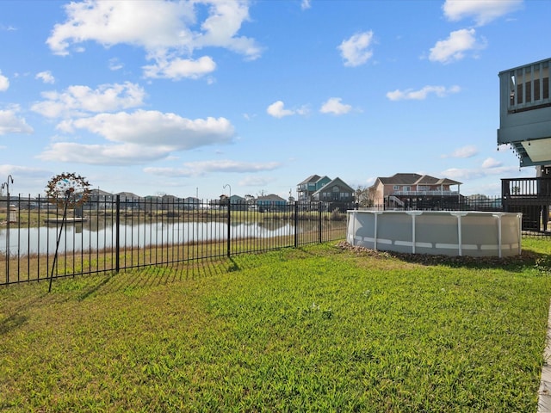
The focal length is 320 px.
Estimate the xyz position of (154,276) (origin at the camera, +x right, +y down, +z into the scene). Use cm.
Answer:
(-264, 153, 694)

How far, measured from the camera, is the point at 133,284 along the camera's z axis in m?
6.31

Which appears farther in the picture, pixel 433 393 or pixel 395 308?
pixel 395 308

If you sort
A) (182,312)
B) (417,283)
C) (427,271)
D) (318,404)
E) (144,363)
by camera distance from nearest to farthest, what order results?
(318,404)
(144,363)
(182,312)
(417,283)
(427,271)

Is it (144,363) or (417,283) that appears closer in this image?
(144,363)

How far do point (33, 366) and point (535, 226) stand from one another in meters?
19.2

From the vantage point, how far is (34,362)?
3.17 meters

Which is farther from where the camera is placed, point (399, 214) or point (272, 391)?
point (399, 214)

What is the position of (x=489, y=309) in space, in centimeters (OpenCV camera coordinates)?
(306, 147, 455)

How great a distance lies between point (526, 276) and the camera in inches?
265

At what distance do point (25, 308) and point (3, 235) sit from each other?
21808 mm

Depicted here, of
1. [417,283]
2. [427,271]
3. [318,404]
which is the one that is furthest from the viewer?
[427,271]

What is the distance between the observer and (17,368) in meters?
3.05

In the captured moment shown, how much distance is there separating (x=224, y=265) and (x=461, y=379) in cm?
623

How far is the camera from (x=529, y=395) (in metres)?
2.51

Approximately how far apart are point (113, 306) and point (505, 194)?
629 inches

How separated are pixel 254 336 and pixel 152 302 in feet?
7.41

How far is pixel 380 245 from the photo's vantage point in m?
9.96

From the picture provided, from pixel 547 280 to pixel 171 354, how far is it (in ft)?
23.7

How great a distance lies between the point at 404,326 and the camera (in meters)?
3.90

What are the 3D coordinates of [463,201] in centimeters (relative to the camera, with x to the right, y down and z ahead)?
(1155, -29, 1952)

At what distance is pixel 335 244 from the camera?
11.8 metres

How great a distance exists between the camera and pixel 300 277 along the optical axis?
6695mm
